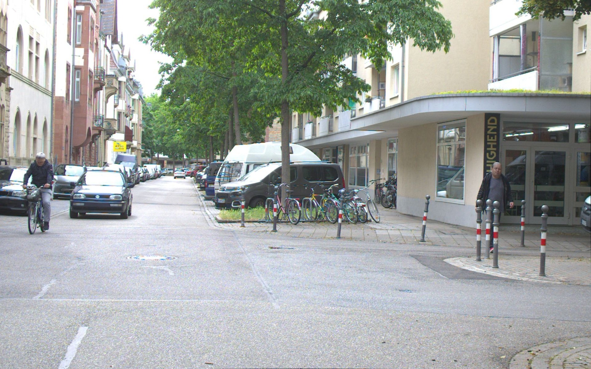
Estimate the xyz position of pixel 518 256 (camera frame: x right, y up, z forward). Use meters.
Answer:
(4.13, -1.39, 19.38)

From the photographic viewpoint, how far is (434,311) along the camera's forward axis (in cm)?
1133

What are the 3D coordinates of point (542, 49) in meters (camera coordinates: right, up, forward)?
(8.70, 4.57, 36.90)

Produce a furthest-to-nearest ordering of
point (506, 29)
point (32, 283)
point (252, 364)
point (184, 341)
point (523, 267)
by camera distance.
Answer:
point (506, 29)
point (523, 267)
point (32, 283)
point (184, 341)
point (252, 364)

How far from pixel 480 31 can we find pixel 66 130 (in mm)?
30360

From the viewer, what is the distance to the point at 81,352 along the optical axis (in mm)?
8307

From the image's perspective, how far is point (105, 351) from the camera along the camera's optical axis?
8.33m

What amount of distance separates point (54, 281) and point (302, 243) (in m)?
8.23

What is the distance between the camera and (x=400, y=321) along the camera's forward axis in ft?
34.3

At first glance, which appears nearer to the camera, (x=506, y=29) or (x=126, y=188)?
(x=126, y=188)

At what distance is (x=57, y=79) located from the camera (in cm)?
5685

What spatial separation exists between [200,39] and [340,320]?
23542 mm

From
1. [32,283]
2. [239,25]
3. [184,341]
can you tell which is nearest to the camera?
[184,341]

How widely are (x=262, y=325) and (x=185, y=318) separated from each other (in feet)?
2.75

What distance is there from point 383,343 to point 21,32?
3798 centimetres

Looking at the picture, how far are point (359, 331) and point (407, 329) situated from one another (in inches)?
21.5

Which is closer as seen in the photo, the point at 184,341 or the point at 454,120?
the point at 184,341

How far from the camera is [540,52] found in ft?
118

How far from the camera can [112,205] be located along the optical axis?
99.6 feet

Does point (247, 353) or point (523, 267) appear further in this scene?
point (523, 267)

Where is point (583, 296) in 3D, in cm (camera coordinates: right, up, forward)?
(365, -145, 1330)

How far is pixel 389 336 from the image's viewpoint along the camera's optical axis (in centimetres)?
941

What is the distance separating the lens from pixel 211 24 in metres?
31.8
